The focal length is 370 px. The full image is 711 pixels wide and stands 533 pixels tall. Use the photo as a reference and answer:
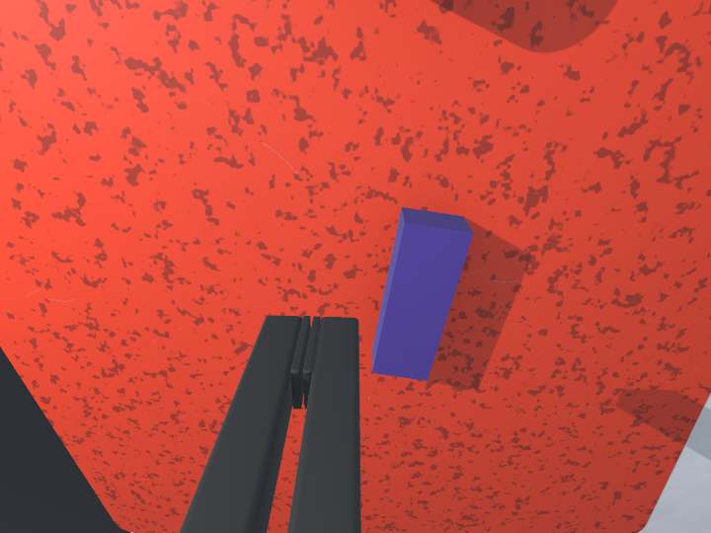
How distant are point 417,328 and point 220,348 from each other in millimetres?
116

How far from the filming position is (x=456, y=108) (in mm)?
153

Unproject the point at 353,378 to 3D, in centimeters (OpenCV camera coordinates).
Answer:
(-0.1, 2.3, 7.5)

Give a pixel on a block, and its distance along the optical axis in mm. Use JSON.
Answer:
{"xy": [419, 291], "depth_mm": 170}

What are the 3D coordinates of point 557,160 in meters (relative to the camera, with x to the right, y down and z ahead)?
(0.087, -0.046, 0.161)

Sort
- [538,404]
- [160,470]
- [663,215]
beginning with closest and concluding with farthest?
[663,215] < [538,404] < [160,470]

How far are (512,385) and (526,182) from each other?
0.122 metres

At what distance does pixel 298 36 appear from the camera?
144 mm

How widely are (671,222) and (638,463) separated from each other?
17.3 centimetres

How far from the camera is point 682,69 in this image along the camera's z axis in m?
0.143

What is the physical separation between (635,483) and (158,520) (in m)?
0.361

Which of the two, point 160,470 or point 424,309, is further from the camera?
point 160,470

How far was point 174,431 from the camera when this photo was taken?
0.832 feet

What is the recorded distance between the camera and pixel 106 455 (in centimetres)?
26.9

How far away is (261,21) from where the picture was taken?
142mm

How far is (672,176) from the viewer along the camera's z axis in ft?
0.529

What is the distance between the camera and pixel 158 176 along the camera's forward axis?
172 millimetres

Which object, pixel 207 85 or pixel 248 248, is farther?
pixel 248 248
